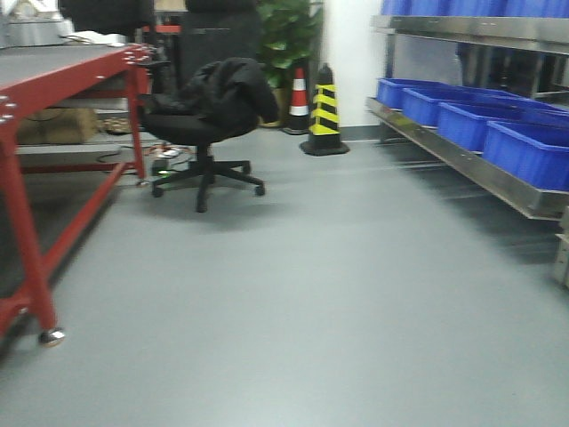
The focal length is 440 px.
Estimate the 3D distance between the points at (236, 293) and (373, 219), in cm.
81.3
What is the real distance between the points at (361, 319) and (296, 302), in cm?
24.0
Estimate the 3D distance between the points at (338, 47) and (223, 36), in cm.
102.2
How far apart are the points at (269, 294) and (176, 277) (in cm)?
39.8
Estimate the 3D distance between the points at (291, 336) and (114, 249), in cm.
98.0
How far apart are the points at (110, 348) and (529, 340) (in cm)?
131.9
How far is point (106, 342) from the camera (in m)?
1.417
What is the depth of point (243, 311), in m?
1.525
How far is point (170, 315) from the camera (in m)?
1.510
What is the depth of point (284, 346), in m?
1.364
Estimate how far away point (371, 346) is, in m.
1.366
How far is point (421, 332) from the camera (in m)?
1.413
